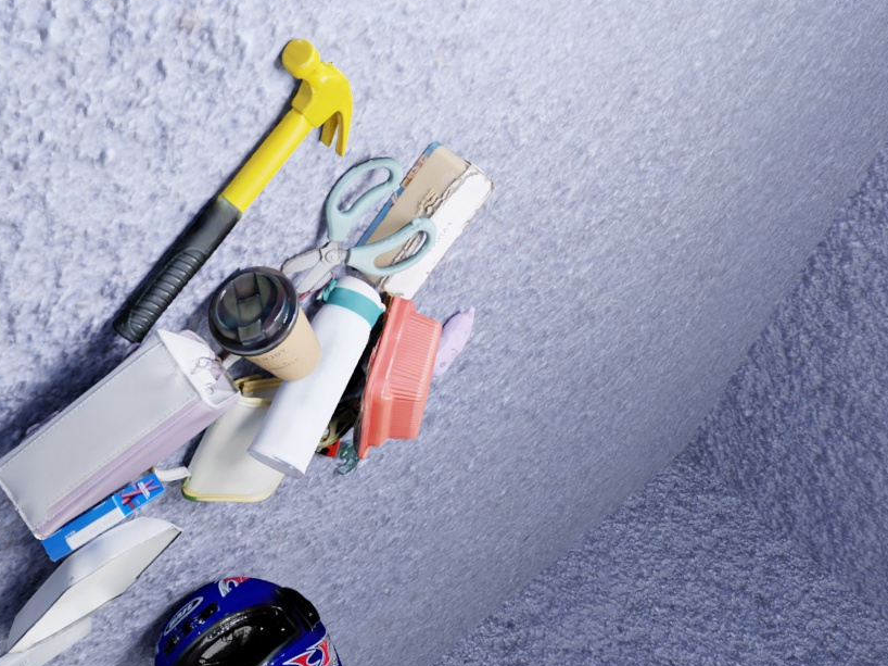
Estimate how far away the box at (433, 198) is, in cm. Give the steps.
Edges: (465, 159), (373, 284)
True span across the view ≈ 17.2 cm
Span in pixels = √((465 − 373)² + (284 − 159)²) = 155 px
Focal length ≈ 1000 px
Depth = focal length × true span / span in pixels = 1000 × 17.2 / 155 = 111.0 cm
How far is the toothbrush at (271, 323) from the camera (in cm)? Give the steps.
Edges: (273, 268), (274, 376)
True span across the view ≈ 11.5 cm
Span in pixels = √((274 − 273)² + (376 − 268)²) = 108 px
Depth = focal length × true span / span in pixels = 1000 × 11.5 / 108 = 106.5 cm
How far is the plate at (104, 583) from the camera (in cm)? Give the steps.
Edges: (8, 635), (179, 528)
True span across the view ≈ 22.2 cm
Span in pixels = √((179 − 8)² + (635 − 528)²) = 202 px
Depth = focal length × true span / span in pixels = 1000 × 22.2 / 202 = 109.9 cm
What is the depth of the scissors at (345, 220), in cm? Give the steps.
Edges: (298, 293), (429, 219)
True span across the view ≈ 15.4 cm
Span in pixels = √((429 − 298)² + (293 − 219)²) = 150 px
Depth = focal length × true span / span in pixels = 1000 × 15.4 / 150 = 102.7 cm
